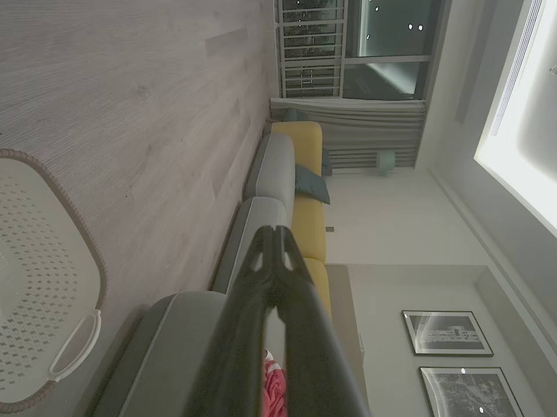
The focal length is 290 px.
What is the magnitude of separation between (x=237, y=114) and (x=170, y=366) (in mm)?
1774

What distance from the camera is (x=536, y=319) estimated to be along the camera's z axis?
2073mm

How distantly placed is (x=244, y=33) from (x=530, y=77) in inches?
114.69

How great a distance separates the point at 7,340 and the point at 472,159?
3.950 m

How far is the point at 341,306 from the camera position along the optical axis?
7.339 feet

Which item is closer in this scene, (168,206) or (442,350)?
(168,206)

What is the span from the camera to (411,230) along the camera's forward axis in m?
2.971

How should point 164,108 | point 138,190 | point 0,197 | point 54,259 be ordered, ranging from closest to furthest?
point 0,197
point 54,259
point 138,190
point 164,108

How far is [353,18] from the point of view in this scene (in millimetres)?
3528

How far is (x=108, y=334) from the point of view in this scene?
71.1 centimetres

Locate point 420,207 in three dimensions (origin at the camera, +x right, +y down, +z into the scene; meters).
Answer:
(1.669, -0.018, 3.320)

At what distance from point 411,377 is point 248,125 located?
230.8cm

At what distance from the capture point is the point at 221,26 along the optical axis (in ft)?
5.416

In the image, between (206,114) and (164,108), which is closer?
(164,108)

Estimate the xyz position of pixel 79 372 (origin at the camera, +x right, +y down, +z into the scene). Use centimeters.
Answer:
(-43.5, 35.8, 61.2)

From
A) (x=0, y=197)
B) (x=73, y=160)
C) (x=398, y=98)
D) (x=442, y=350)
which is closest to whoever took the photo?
(x=0, y=197)

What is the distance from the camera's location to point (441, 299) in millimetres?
2506

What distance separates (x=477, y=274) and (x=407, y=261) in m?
0.652

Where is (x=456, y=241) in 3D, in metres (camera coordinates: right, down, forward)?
(1.764, 0.332, 2.785)

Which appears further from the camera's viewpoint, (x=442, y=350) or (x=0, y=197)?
(x=442, y=350)

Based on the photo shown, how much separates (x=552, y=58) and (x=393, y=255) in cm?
247.3

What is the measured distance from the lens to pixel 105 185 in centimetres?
70.4

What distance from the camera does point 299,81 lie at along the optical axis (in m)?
4.019
